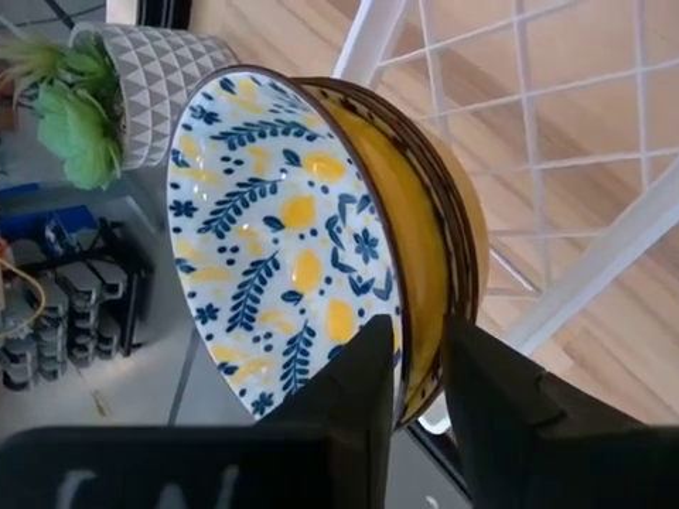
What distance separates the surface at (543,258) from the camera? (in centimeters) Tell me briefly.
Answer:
The range from the camera to the surface at (543,258) is 30.4 centimeters.
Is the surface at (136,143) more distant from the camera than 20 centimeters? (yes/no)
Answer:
Yes.
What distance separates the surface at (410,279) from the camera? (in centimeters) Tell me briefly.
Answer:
The surface at (410,279) has a depth from the camera of 10.4 centimeters.
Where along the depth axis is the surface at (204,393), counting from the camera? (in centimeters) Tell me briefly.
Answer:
From the lens, the surface at (204,393) is about 287.8 centimeters away.
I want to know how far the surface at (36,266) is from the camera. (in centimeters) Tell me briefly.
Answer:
In camera coordinates, the surface at (36,266) has a depth of 288.4 centimeters.
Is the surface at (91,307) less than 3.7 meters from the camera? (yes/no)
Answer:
Yes.
